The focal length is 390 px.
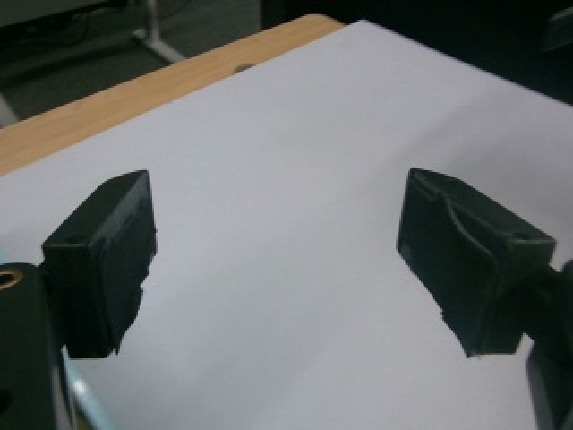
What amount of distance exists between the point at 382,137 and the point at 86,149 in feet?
1.06

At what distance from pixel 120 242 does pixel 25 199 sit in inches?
12.26

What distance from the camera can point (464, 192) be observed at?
0.09 m

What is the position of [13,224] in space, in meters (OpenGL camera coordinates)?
(-0.230, -0.008, -0.306)

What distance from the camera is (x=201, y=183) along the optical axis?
1.213 ft

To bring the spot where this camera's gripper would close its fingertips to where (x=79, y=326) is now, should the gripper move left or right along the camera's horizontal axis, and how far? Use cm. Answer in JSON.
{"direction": "left", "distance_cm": 4.0}

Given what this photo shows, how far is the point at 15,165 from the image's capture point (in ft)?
1.22

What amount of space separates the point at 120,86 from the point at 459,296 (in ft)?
1.68

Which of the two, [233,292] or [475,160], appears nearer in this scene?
[233,292]

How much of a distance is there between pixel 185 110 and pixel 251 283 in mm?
241

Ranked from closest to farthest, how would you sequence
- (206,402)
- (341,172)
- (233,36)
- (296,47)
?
(206,402) < (341,172) < (296,47) < (233,36)

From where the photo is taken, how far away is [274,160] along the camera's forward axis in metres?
0.41

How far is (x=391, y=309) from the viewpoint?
1.024 ft

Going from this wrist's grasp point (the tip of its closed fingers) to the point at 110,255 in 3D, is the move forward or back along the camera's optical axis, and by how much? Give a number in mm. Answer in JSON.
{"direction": "back", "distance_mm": 36}

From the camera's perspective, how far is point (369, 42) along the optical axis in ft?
2.02

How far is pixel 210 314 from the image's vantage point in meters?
0.28

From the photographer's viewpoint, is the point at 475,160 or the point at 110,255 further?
the point at 475,160

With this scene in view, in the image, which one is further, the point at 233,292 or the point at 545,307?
the point at 233,292

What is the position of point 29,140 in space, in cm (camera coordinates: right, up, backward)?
(-28.1, 8.2, -39.9)

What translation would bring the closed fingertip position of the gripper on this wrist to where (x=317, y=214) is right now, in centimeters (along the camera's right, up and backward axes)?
(2.9, 0.3, -25.3)

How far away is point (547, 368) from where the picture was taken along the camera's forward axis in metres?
0.07

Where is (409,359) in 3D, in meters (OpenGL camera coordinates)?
(0.087, -0.103, -0.286)

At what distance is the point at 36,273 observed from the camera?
68 millimetres

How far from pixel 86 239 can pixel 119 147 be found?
351 mm

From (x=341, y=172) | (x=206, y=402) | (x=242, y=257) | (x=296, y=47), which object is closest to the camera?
(x=206, y=402)

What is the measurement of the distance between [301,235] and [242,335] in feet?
0.35

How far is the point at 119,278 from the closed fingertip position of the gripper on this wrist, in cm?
4.9
